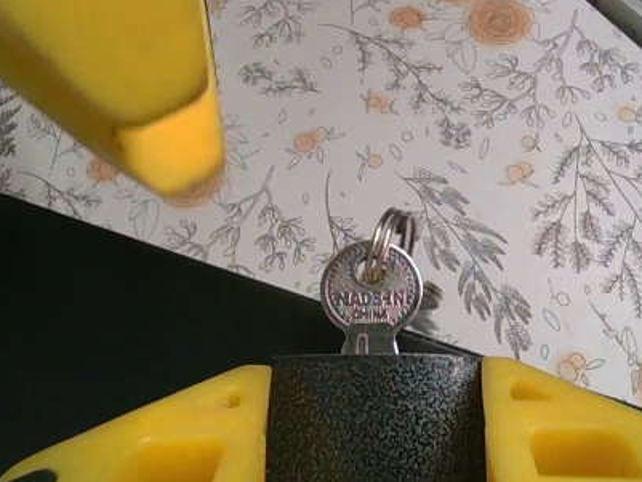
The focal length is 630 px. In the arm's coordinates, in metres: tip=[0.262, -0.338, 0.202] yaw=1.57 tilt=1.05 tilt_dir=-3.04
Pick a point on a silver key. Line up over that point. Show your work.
Silver key: at (372, 313)
Going straight down, the gripper lands at: (372, 394)
Gap right in the picture ≈ 0.001 m
Gap up in the picture ≈ 0.011 m
Picture right, in the arm's axes = (cos(yaw), sin(yaw)) = (cos(1.57), sin(1.57)) = (0.001, 1.000)
Picture up, in the arm's axes = (-sin(yaw), cos(yaw)) = (-1.000, 0.001)
Move = gap right × picture right + gap up × picture up = 0.001 × (0.001, 1.000) + 0.011 × (-1.000, 0.001) = (-0.011, 0.001) m
Goal = tip + move = (0.262, -0.338) + (-0.011, 0.001) = (0.251, -0.337) m
Length of the move = √((-0.011)² + 0.001²) = 0.011 m
Lined up to begin with (within 0.02 m)? 0.011 < 0.02, so yes
